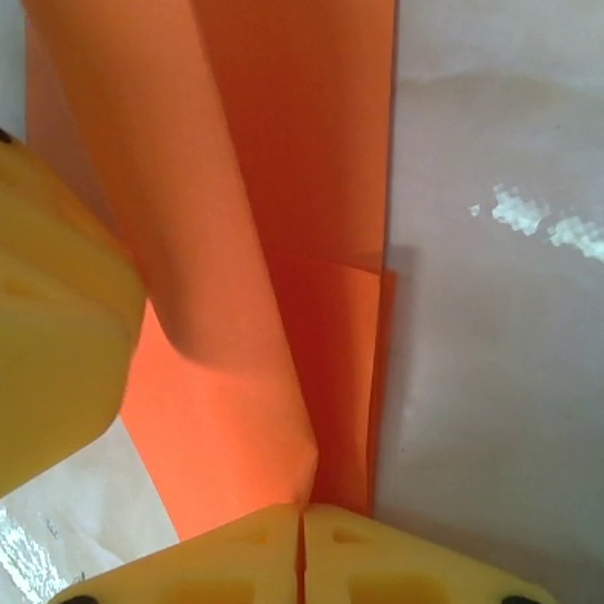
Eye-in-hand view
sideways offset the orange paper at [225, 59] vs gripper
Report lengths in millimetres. 13 mm to the left.
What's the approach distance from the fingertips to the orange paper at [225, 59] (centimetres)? Roughly 4 cm.
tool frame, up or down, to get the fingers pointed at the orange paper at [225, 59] Up.
